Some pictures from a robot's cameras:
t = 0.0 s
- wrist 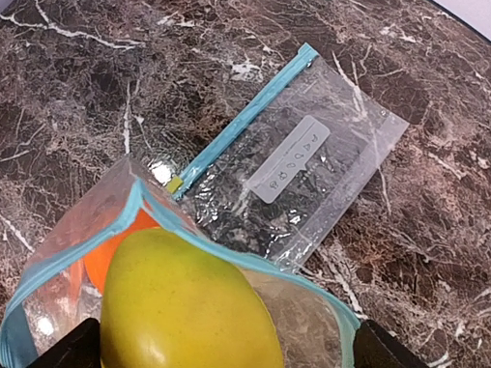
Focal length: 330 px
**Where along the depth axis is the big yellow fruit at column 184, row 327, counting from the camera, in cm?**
Around 8 cm

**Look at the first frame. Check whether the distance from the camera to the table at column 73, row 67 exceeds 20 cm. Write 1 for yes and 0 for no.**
1

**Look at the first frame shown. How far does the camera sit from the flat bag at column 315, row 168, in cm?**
Around 28 cm

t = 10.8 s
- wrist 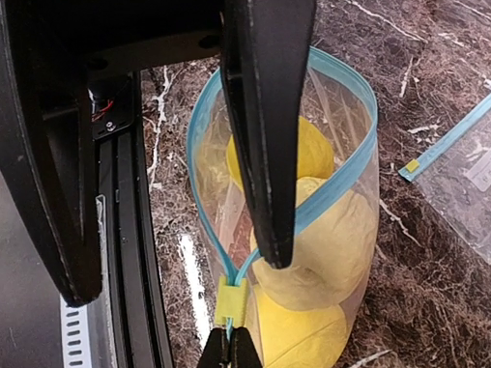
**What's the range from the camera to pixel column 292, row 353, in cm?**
Around 18 cm

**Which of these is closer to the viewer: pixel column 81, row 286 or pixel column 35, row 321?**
Pixel column 81, row 286

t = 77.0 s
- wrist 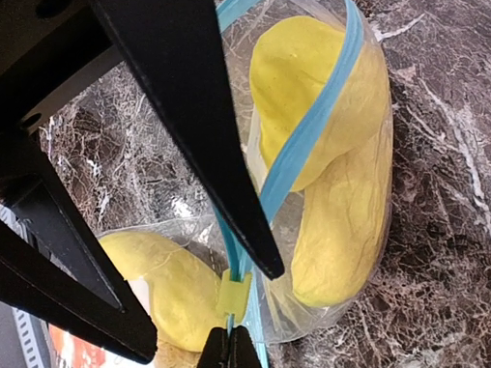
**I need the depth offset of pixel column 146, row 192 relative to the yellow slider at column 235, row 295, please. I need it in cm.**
Around 19 cm

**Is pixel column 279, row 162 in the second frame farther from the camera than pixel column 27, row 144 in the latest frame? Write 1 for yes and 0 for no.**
0

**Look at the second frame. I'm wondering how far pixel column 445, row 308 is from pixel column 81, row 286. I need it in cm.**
Around 28 cm

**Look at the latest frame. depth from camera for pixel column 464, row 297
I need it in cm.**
Around 16 cm

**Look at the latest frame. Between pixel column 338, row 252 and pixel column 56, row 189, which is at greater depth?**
Pixel column 338, row 252

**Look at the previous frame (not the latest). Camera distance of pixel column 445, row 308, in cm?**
Around 24 cm

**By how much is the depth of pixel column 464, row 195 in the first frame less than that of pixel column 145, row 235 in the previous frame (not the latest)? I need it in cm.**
7 cm

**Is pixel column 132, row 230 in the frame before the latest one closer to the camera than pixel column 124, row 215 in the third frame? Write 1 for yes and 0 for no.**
0

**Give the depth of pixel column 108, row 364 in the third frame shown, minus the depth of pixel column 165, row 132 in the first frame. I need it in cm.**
-13 cm

